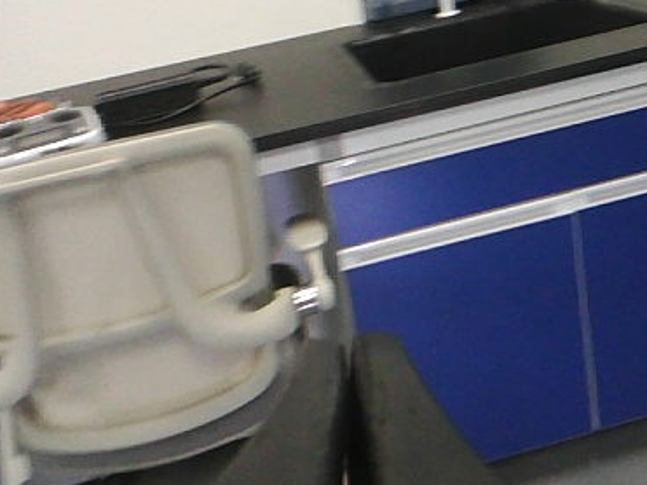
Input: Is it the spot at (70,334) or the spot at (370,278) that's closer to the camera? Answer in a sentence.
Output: The spot at (70,334) is closest.
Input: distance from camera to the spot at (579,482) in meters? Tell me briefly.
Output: Estimated at 1.55 m.
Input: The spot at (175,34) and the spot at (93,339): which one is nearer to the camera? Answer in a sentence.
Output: It looks like the spot at (93,339) is nearer.
